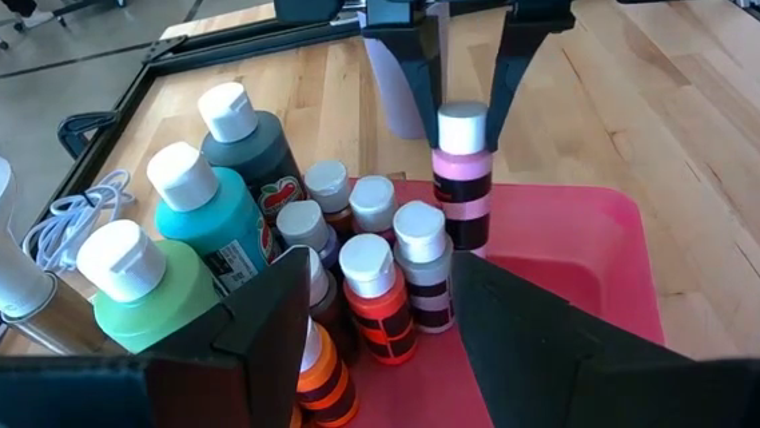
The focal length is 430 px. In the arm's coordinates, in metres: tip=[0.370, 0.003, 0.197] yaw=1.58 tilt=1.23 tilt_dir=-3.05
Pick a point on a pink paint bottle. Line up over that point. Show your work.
Pink paint bottle: pixel (461, 158)
Spot straight below the gripper: below the picture
Error right in the picture ≈ 0.041 m
Error up in the picture ≈ 0.120 m
Picture right, in the arm's axes = (cos(yaw), sin(yaw)) = (cos(1.58), sin(1.58)) = (-0.009, 1.000)
Picture up, in the arm's axes = (-sin(yaw), cos(yaw)) = (-1.000, -0.009)
Move = error right × picture right + error up × picture up = 0.041 × (-0.009, 1.000) + 0.120 × (-1.000, -0.009) = (-0.120, 0.040) m
Goal = tip + move = (0.370, 0.003) + (-0.120, 0.040) = (0.250, 0.043) m
Distance to move = √((-0.120)² + 0.040²) = 0.126 m
Lined up already (within 0.02 m)? 0.126 ≥ 0.02, so no
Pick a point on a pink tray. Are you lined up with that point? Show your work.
Pink tray: pixel (568, 241)
Spot straight below the gripper: below the picture
Error right in the picture ≈ 0.110 m
Error up in the picture ≈ 0.128 m
Picture right, in the arm's axes = (cos(yaw), sin(yaw)) = (cos(1.58), sin(1.58)) = (-0.009, 1.000)
Picture up, in the arm's axes = (-sin(yaw), cos(yaw)) = (-1.000, -0.009)
Move = error right × picture right + error up × picture up = 0.110 × (-0.009, 1.000) + 0.128 × (-1.000, -0.009) = (-0.129, 0.109) m
Goal = tip + move = (0.370, 0.003) + (-0.129, 0.109) = (0.241, 0.112) m
Distance to move = √((-0.129)² + 0.109²) = 0.169 m
Lined up (within 0.02 m)? 0.169 ≥ 0.02, so no
